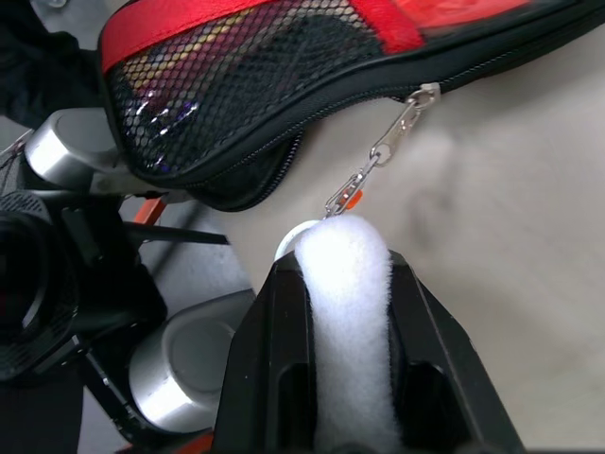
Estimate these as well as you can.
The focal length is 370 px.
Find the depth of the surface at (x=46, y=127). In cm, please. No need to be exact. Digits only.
24
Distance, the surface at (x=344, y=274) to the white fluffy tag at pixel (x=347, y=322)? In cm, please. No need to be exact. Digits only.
1
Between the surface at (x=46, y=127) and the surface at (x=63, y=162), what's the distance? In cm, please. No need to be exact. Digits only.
3
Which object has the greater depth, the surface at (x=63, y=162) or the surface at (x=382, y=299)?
surface at (x=63, y=162)
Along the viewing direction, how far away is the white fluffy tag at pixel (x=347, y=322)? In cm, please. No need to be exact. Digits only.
7
